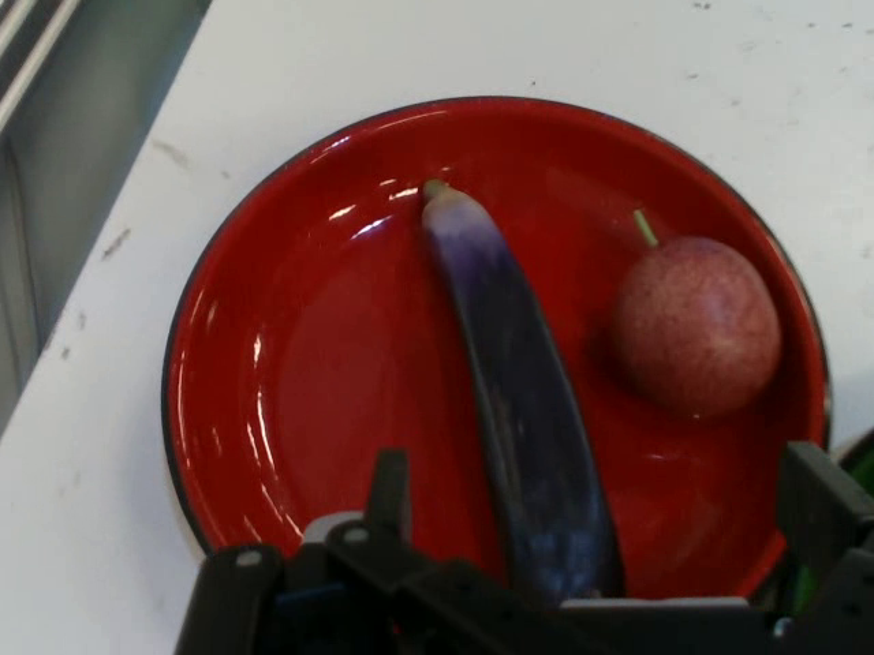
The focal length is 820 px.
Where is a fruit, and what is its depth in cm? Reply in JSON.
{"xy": [697, 324], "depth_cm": 28.4}
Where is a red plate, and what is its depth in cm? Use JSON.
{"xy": [317, 348], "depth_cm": 34.8}
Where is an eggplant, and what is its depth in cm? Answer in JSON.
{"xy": [548, 494], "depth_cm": 27.7}
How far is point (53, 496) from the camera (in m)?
0.327
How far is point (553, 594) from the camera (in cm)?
26.5
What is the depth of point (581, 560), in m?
0.269
